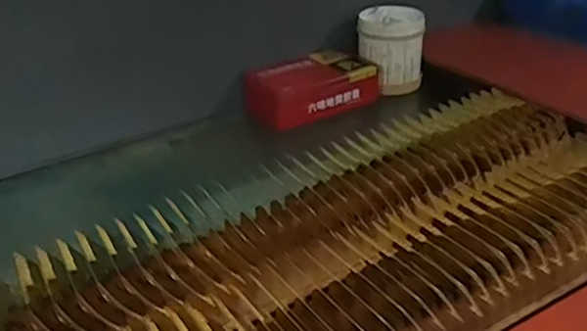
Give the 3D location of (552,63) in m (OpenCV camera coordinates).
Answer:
(0.452, -0.179, 1.058)

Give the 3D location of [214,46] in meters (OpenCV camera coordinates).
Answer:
(-0.111, -0.168, 0.856)

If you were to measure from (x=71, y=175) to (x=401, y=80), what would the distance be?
1.546 ft

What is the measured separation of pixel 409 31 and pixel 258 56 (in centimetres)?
21.3

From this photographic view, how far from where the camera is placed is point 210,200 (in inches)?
24.10

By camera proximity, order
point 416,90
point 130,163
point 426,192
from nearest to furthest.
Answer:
point 426,192, point 130,163, point 416,90

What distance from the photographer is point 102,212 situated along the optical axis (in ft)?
1.963

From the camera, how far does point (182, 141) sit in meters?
0.789

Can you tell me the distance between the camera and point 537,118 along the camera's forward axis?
569mm

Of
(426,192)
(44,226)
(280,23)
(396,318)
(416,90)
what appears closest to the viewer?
(396,318)

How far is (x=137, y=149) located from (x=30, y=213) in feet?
0.568

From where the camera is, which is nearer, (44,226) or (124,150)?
(44,226)

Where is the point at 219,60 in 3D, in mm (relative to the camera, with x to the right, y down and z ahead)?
(-105, -149, 861)

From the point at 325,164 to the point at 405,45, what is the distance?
0.853 feet

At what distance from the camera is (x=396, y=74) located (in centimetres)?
87.7

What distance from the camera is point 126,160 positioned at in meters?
0.742

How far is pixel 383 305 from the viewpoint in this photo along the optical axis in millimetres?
456

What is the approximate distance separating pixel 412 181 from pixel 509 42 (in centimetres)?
71.8

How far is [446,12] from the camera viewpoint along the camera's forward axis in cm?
118.9

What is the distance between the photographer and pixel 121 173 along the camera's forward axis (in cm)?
70.0

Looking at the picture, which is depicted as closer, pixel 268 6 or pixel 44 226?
pixel 44 226

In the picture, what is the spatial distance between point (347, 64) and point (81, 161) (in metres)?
0.382
